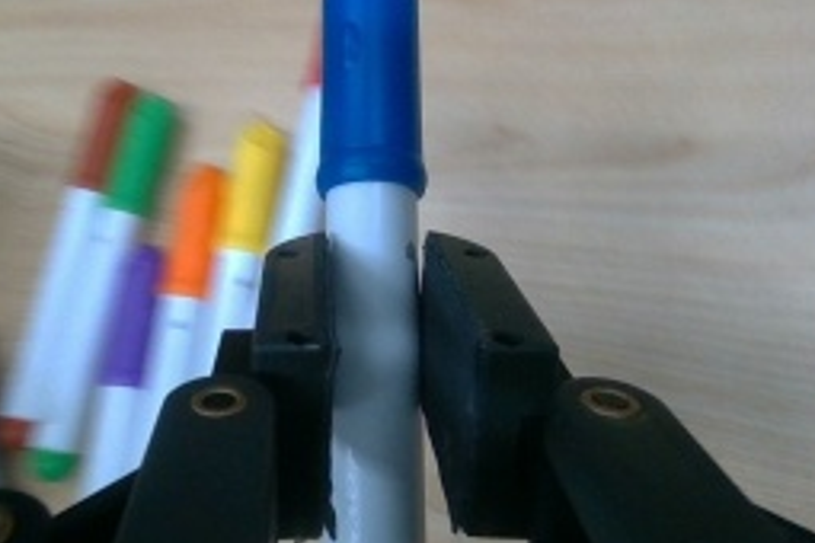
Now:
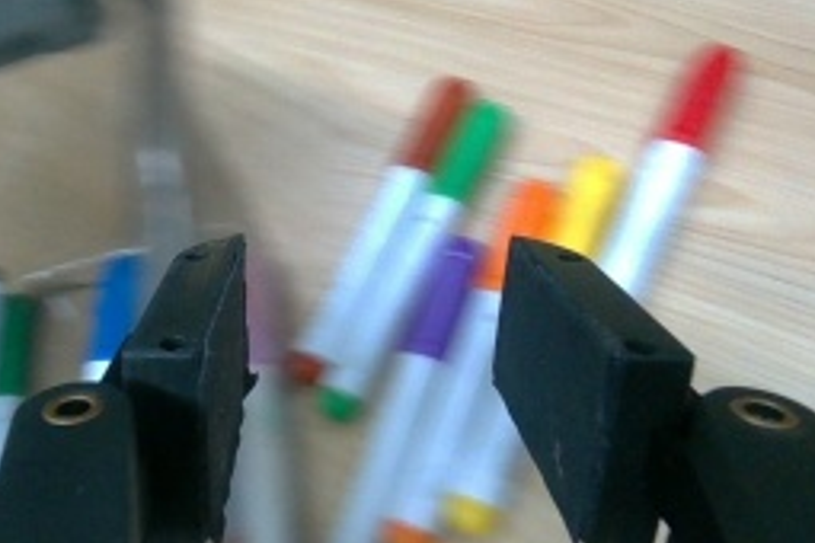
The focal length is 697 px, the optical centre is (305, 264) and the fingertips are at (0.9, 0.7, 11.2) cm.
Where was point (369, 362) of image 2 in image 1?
[72, 408]
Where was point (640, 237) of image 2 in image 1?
[303, 197]
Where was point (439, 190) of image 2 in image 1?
[113, 203]
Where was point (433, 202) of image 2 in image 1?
[108, 218]
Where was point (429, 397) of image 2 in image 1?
[133, 428]
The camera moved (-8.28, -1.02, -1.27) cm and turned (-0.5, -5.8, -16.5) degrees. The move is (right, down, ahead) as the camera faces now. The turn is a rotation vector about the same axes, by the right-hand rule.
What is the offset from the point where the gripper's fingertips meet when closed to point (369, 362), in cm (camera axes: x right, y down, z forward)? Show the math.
In image 1: (72, 408)
Lens distortion: small
Without the rotation = (72, 408) rotated by (0.5, 5.8, 16.5) degrees = (118, 338)
Parallax in x = 118 - 369 = -251 px
Pixels from centre = 118 - 305 = -187 px
Depth = (focal length · move right - pixels from centre · move ahead) / parallax = (697 · (-8.28) - (-187) · (-1.27)) / (-251) = (-5771.16 - 237.49) / (-251) = -6008.65 / (-251) = 23.9 cm
Right of the camera = (x - centre x) · depth / focal length = (369 - 305) · 23.9 / 697 = 2.2 cm
Down from the camera = (y - centre y) · depth / focal length = (362 - 264) · 23.9 / 697 = 3.4 cm
Offset = (right, down, depth) - fingertips = (2.2, 3.4, 23.9) - (0.9, 0.7, 11.2) = (1.3, 2.7, 12.7) cm
Between the fingers? no
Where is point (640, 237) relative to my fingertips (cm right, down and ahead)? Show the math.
In image 1: (303, 197)
Lens distortion: small
Without the rotation = (303, 197) rotated by (0.5, 5.8, 16.5) degrees = (393, 203)
Parallax in x = 393 - 640 = -247 px
Pixels from centre = 393 - 305 = 88 px
Depth = (focal length · move right - pixels from centre · move ahead) / parallax = (697 · (-8.28) - 88 · (-1.27)) / (-247) = (-5771.16 - (-111.76)) / (-247) = -5659.4 / (-247) = 22.9 cm
Right of the camera = (x - centre x) · depth / focal length = (640 - 305) · 22.9 / 697 = 11.0 cm
Down from the camera = (y - centre y) · depth / focal length = (237 - 264) · 22.9 / 697 = -0.9 cm
Offset = (right, down, depth) - fingertips = (11.0, -0.9, 22.9) - (0.9, 0.7, 11.2) = (10.1, -1.6, 11.7) cm
Between the fingers? no
